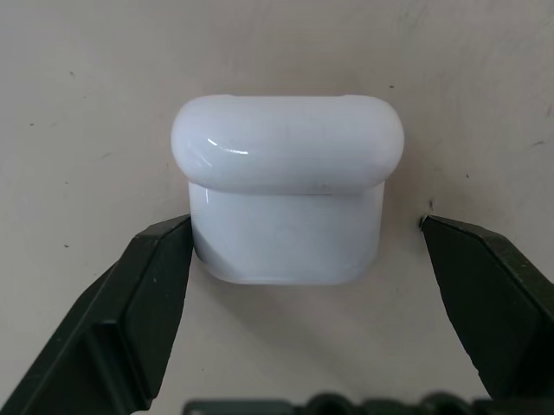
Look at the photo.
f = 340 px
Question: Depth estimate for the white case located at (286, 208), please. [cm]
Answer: 8.4 centimetres

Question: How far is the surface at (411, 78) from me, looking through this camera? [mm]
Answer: 94 millimetres

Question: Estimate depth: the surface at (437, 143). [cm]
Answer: 9.8 centimetres

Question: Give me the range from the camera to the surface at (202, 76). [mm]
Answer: 94 millimetres

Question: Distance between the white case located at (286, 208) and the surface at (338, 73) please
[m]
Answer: 0.041 metres

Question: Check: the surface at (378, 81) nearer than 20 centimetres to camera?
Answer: Yes

